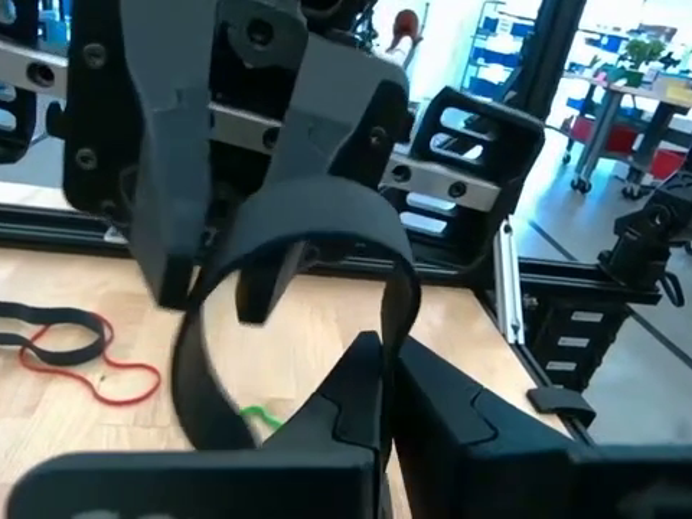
Question: Find the depth of the spot at pixel 103,283.
Answer: It's 465 mm away.

Question: Measure how far the spot at pixel 495,421 and the spot at pixel 610,127 are from each other.
Answer: Roughly 4658 mm.

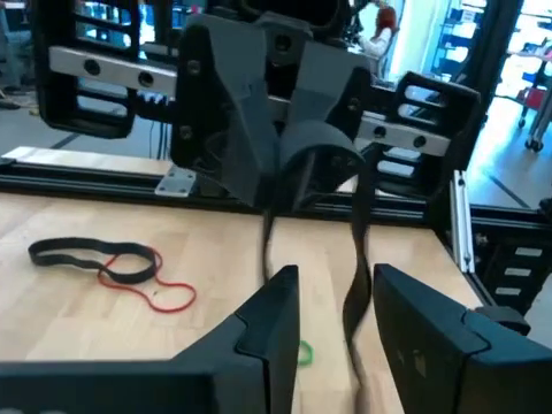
Question: Find the depth of the spot at pixel 214,136.
Answer: It's 151 mm away.

Question: Measure how far the spot at pixel 99,214 and the spot at pixel 55,228 are from each other.
Answer: Roughly 58 mm.

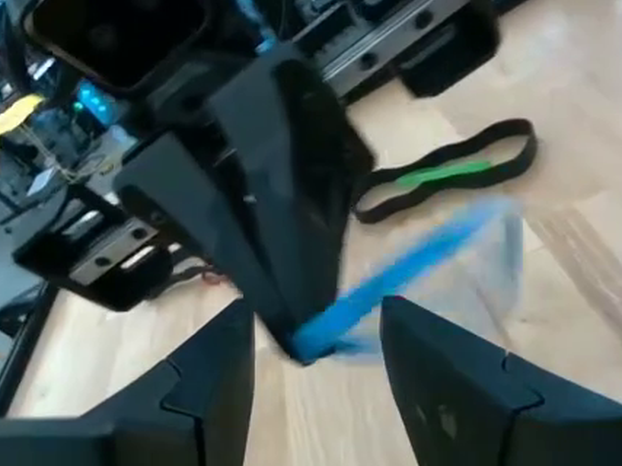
Question: Find the depth of the spot at pixel 424,414.
Answer: It's 85 mm away.

Question: Measure how far the spot at pixel 424,414 and the spot at pixel 577,230 are from each other.
Answer: Roughly 247 mm.

